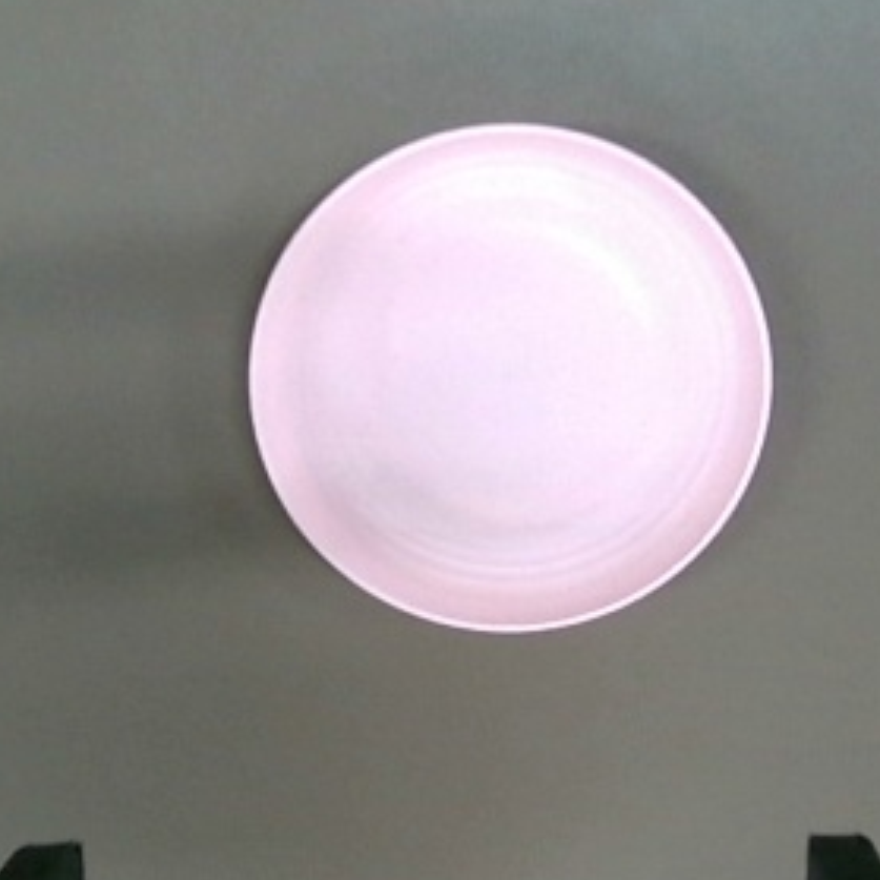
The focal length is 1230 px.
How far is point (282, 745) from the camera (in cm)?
52.5
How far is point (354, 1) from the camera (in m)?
0.448
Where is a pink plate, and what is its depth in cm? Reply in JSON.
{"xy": [509, 376], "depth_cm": 47.9}
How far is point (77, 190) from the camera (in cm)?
46.3
